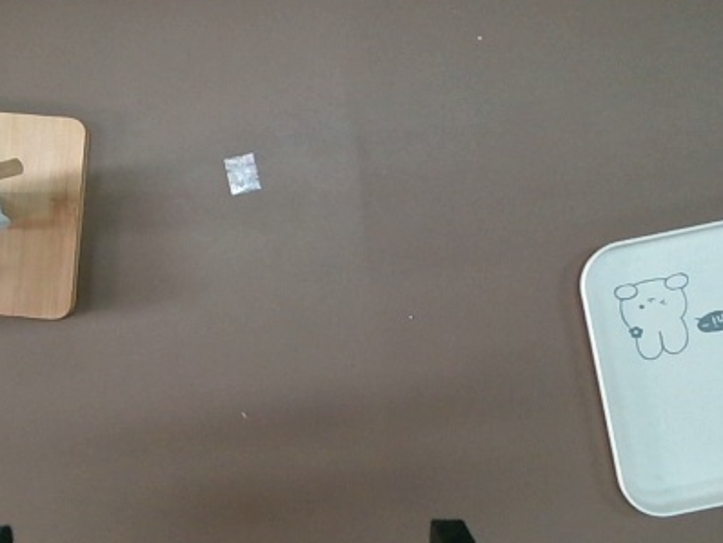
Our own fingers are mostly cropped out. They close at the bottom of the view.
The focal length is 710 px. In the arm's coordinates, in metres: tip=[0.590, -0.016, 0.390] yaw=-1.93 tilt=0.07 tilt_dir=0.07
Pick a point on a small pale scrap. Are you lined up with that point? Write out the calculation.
Small pale scrap: pixel (242, 175)
Going straight down, the gripper lands at: (274, 339)
Offset right in the picture ≈ -0.023 m
Offset up in the picture ≈ 0.131 m
Picture right, in the arm's axes = (cos(yaw), sin(yaw)) = (cos(-1.93), sin(-1.93)) = (-0.352, -0.936)
Picture up, in the arm's axes = (-sin(yaw), cos(yaw)) = (0.936, -0.352)
Move = offset right × picture right + offset up × picture up = -0.023 × (-0.352, -0.936) + 0.131 × (0.936, -0.352) = (0.131, -0.025) m
Goal = tip + move = (0.590, -0.016) + (0.131, -0.025) = (0.721, -0.041) m
Length of the move = √(0.131² + (-0.025)²) = 0.133 m
Lined up (within 0.02 m)? 0.133 ≥ 0.02, so no
